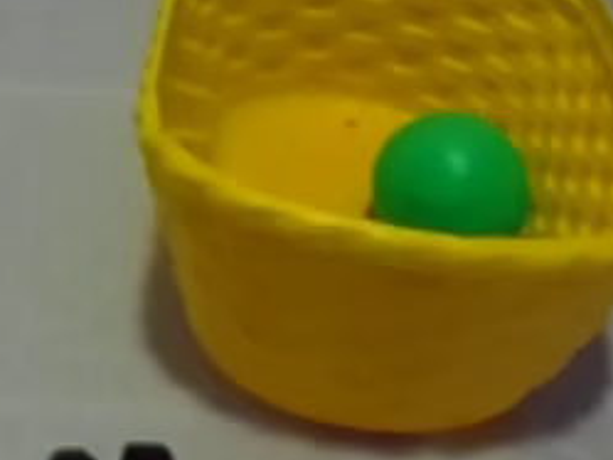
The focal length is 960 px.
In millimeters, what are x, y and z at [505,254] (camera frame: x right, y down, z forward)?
(53, 6, 249)

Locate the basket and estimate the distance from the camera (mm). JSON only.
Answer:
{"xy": [402, 323], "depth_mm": 270}

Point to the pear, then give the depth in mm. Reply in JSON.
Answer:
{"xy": [451, 173], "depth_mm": 355}

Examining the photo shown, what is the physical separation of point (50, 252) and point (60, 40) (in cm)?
14.9

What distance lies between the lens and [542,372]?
305 mm

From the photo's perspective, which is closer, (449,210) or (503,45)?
(449,210)

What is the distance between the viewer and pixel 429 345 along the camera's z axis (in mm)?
277

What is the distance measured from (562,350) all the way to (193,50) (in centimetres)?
18.3

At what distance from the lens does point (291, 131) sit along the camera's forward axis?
426mm

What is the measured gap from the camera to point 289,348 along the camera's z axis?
28.6 centimetres

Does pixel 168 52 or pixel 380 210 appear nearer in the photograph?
pixel 168 52

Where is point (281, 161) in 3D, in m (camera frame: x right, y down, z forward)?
(-0.011, -0.029, 0.412)

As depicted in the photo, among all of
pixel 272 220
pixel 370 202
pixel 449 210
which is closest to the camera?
pixel 272 220

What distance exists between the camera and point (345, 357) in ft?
0.934

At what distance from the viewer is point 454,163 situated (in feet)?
1.168

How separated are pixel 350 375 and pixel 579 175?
0.139 meters

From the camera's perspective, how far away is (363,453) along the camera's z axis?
31.8 centimetres

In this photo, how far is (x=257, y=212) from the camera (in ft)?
0.807

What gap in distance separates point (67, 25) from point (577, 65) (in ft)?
0.829
